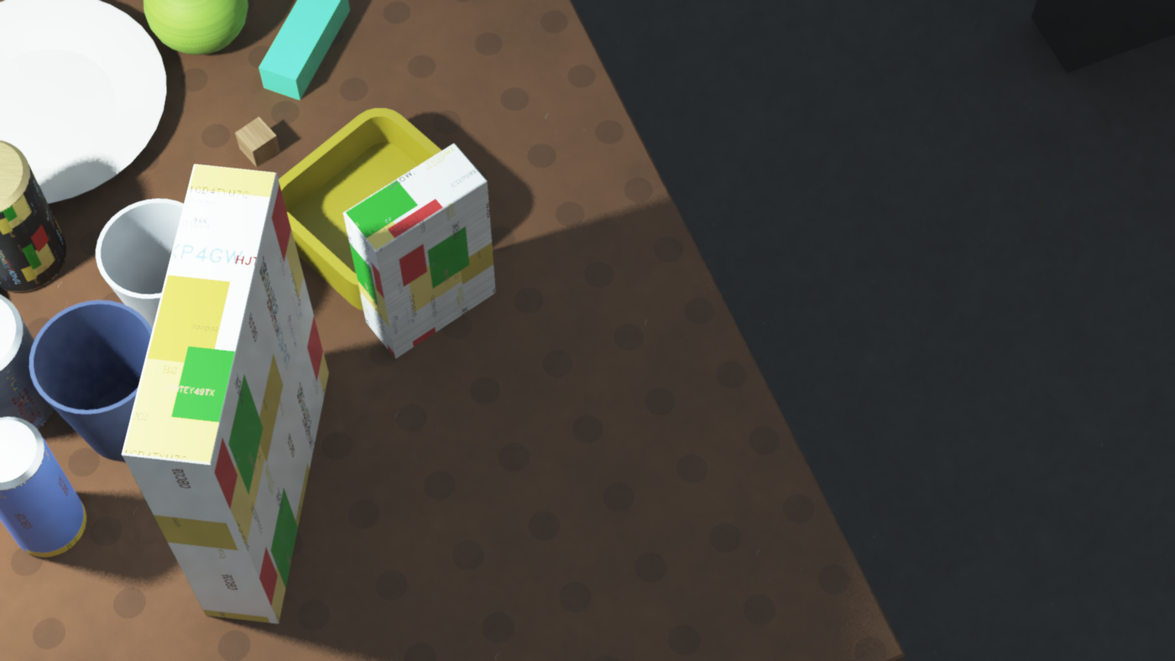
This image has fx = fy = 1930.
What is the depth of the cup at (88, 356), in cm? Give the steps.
Actual size: about 9.2 cm
Edge pixels: (73, 427), (100, 300)
Apparent size = sqrt((100 - 73)^2 + (427 - 300)^2) = 130 px
Distance from the camera = focal length * actual size / apparent size = 1930 * 9.2 / 130 = 136.6 cm
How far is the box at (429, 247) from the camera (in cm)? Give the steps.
Actual size: about 11.5 cm
Edge pixels: (360, 291), (488, 210)
Apparent size = sqrt((488 - 360)^2 + (291 - 210)^2) = 151 px
Distance from the camera = focal length * actual size / apparent size = 1930 * 11.5 / 151 = 147.0 cm
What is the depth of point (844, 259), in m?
2.430
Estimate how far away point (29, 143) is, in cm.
154.2
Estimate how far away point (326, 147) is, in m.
1.498
